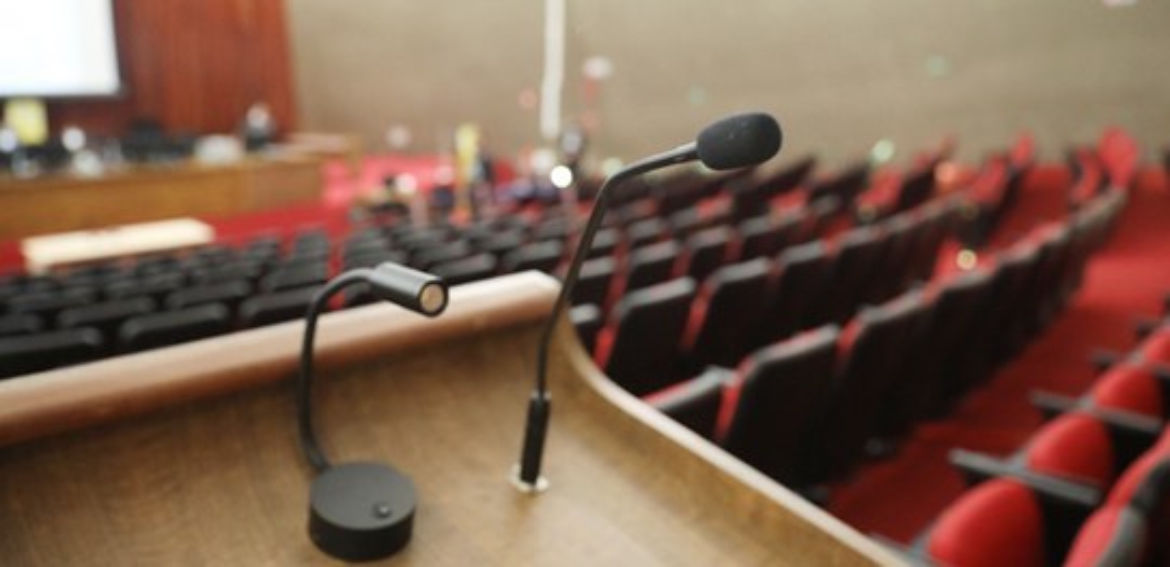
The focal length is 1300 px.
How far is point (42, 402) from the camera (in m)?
1.109
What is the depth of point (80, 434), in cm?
113.2
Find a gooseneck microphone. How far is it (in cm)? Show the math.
Position in the image: (716, 156)
Endpoints: (513, 479), (746, 113)
Apparent span = √((746 - 513)² + (479 - 113)²) = 434 px
Physical span ≈ 36.7 cm
Depth = focal length × physical span / apparent span = 1300 × 36.7 / 434 = 109.9 cm
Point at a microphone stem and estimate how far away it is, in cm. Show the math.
Position in the image: (567, 292)
Endpoints: (520, 486), (636, 162)
Apparent span = √((636 - 520)² + (486 - 162)²) = 344 px
Physical span ≈ 32.3 cm
Depth = focal length × physical span / apparent span = 1300 × 32.3 / 344 = 122.1 cm
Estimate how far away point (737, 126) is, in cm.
109.9
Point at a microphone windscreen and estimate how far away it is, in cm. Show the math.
Position in the image: (740, 141)
Endpoints: (697, 151), (778, 130)
Apparent span = √((778 - 697)² + (151 - 130)²) = 84 px
Physical span ≈ 7.1 cm
Depth = focal length × physical span / apparent span = 1300 × 7.1 / 84 = 109.9 cm
